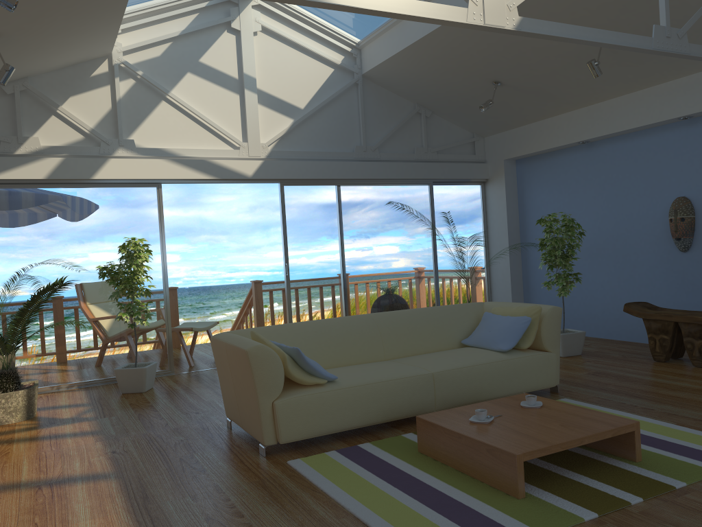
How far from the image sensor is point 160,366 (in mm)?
6241

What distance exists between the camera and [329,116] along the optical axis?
712cm

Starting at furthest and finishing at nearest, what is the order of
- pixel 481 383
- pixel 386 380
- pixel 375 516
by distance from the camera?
pixel 481 383, pixel 386 380, pixel 375 516

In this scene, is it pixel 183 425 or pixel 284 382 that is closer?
pixel 284 382

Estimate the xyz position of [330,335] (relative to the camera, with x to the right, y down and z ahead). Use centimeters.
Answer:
(-15, 51, 436)

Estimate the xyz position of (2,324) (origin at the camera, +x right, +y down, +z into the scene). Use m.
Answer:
(-3.03, 0.53, 5.29)

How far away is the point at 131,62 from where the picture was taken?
6130mm

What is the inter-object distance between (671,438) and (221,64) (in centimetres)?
547

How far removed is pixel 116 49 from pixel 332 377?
14.0ft

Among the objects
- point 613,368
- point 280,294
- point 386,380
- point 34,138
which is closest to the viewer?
point 386,380

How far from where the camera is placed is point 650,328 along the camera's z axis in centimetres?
545

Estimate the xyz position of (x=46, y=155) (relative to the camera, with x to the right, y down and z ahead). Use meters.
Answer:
(-2.87, -1.02, 5.73)

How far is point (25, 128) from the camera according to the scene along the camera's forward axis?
18.7 ft

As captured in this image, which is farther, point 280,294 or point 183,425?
point 280,294

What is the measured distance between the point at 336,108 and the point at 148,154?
2.26m

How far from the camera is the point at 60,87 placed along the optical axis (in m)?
5.83

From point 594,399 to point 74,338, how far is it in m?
4.67

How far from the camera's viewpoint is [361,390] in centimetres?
369

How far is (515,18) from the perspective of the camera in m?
3.19

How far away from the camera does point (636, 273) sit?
20.9 feet

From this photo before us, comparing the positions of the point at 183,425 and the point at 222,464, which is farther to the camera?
the point at 183,425

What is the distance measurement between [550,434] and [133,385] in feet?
12.7

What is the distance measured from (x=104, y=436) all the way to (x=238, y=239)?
30.4 feet
